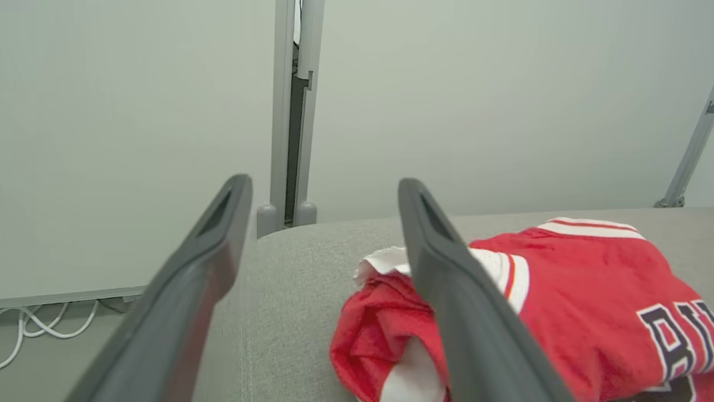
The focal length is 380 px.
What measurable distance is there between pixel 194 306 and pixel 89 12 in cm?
61.3

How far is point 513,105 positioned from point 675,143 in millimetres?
568

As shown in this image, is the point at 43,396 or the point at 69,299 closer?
the point at 43,396

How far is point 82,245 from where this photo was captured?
636mm

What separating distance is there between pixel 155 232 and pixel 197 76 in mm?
302

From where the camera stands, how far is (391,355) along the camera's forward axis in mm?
248

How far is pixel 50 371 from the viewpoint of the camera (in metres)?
0.61

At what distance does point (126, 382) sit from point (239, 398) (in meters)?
0.26

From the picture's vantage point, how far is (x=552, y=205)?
0.99m

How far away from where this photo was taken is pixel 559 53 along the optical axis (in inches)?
30.36

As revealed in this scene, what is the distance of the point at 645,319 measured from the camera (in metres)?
0.23

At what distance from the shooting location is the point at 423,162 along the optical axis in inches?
31.53

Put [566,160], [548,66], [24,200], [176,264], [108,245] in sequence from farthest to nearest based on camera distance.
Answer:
[566,160] → [548,66] → [108,245] → [24,200] → [176,264]

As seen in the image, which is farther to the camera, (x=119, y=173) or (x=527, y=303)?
(x=119, y=173)

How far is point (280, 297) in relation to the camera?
0.35m

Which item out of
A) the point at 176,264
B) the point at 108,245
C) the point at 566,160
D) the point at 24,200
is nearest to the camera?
the point at 176,264

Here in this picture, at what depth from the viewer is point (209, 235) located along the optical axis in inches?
3.29

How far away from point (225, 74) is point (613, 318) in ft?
1.90

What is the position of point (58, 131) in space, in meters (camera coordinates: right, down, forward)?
(-0.468, -0.108, 0.537)

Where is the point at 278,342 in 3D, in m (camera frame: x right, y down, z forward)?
(-0.064, 0.115, 0.309)

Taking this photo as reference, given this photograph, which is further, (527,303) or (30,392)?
(30,392)

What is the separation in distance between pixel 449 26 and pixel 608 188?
2.206ft

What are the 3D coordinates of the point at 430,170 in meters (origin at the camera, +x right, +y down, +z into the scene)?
(0.154, -0.066, 0.816)
